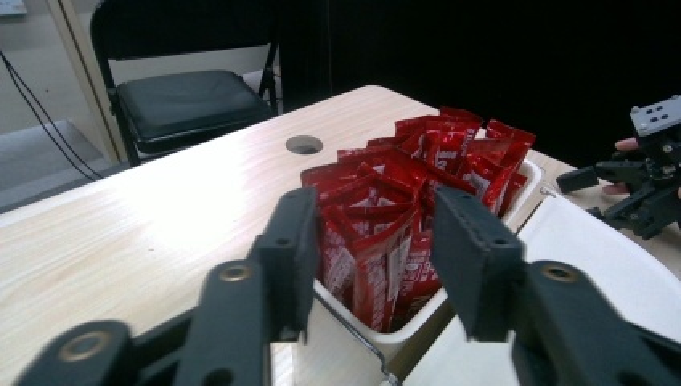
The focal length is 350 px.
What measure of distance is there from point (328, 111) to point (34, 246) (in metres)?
0.389

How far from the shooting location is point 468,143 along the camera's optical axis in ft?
0.618

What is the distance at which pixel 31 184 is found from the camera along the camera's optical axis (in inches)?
46.84

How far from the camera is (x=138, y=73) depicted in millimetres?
1281

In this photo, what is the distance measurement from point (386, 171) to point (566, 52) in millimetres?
1101

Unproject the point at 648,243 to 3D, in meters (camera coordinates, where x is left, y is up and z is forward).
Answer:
(-0.333, -0.055, 0.371)

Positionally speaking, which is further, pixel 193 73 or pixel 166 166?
pixel 193 73

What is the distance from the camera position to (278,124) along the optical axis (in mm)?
498

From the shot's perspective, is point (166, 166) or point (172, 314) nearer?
point (172, 314)

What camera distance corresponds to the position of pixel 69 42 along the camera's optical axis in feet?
3.541

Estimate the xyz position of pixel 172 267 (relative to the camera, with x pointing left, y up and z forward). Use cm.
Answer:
(13.9, -6.3, 29.0)

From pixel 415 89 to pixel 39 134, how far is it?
1346 millimetres

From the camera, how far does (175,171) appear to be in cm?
39.2

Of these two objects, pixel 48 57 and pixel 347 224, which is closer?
pixel 347 224

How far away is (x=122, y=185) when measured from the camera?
364mm

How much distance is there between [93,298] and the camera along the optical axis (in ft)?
0.858

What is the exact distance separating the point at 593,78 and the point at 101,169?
65.99 inches

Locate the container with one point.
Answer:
(530, 182)
